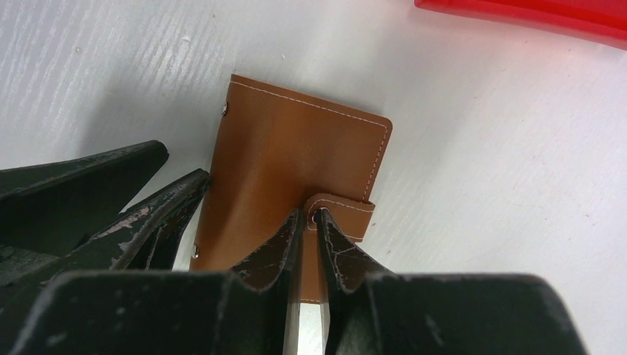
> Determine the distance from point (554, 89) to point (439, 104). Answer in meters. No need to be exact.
It comes to 0.07 meters.
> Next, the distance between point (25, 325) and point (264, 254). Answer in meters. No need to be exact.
approx 0.06 meters
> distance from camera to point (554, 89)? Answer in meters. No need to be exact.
Point (554, 89) sits about 0.17 meters away.
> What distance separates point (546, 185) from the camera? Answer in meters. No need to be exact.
I'd estimate 0.19 meters.
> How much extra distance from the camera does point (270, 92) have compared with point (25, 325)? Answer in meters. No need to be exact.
It's 0.11 meters farther away.
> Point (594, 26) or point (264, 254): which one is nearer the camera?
Point (264, 254) is nearer.
